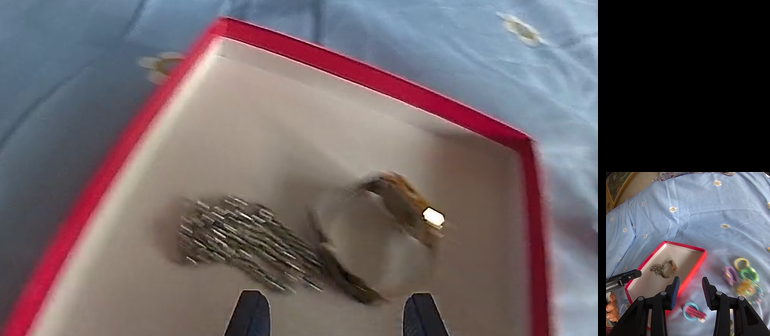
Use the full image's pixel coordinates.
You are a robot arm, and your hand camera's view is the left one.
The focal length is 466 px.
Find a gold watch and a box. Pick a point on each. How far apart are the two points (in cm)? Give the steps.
Gold watch: pixel (384, 240), depth ~ 23.1 cm
Box: pixel (539, 236), depth ~ 23.4 cm
Gap in the image plane ~ 8.5 cm
Depth gap = 23.4 - 23.1 = 0.3 cm
Distance = sqrt(gap in the image plane**2 + depth gap**2) = sqrt(8.5**2 + 0.3**2) = 8.5 cm
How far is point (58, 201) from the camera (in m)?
0.181
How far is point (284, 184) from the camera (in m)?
0.235
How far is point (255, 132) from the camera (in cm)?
24.8
